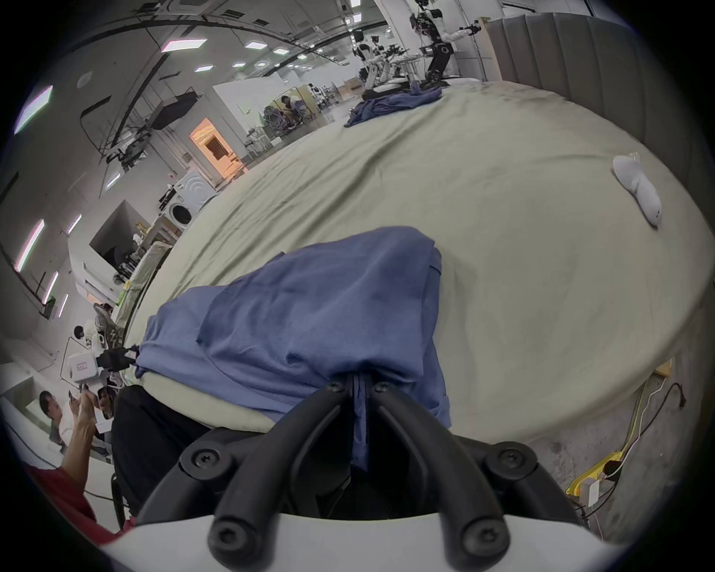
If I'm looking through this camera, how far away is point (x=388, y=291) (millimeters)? 122 mm.
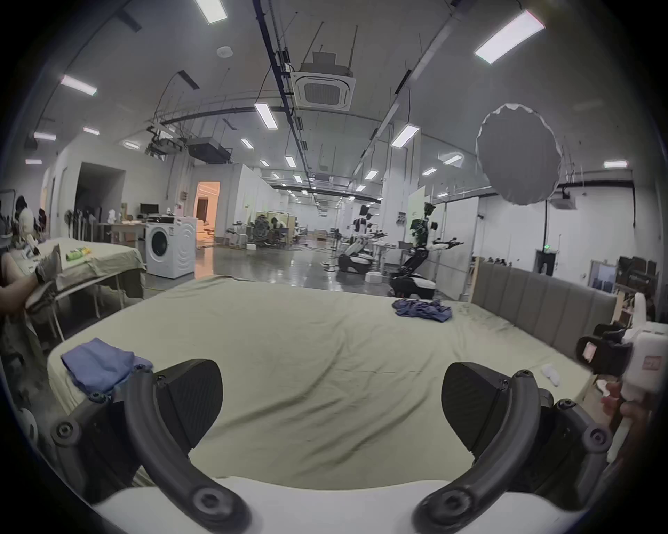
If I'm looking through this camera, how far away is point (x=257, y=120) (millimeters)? 5423 mm.
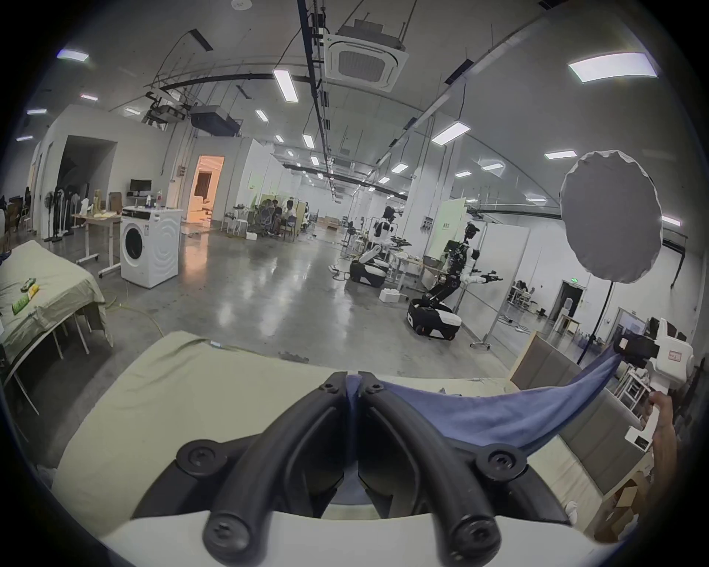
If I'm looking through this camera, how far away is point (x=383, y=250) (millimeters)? 4030 mm.
